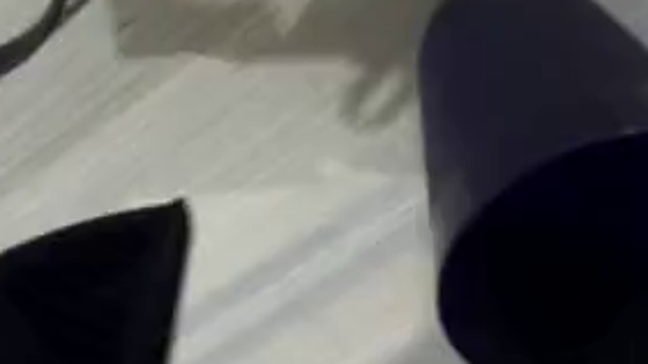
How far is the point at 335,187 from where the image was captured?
287mm

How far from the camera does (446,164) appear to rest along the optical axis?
0.615 feet

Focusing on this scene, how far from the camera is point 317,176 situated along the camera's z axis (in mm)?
284

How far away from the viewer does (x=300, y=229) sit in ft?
0.972

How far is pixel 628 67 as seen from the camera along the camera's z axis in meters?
0.178

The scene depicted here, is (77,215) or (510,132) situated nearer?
(510,132)

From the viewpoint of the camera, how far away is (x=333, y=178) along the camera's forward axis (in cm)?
28.4

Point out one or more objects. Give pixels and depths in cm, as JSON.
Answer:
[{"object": "dark navy cup", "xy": [591, 187], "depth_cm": 23.9}]

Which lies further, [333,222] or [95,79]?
[333,222]

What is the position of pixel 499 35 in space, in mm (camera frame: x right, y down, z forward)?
(43, -36, 206)

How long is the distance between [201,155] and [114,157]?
0.028 metres

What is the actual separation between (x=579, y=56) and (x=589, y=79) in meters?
0.012

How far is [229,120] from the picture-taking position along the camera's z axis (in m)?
0.268

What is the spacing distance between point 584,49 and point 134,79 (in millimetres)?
136

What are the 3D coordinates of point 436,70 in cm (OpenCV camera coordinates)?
(3.0, -3.0, 22.3)

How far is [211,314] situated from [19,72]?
0.116 m

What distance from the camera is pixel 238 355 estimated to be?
1.093 ft

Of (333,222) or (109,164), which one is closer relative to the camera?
(109,164)
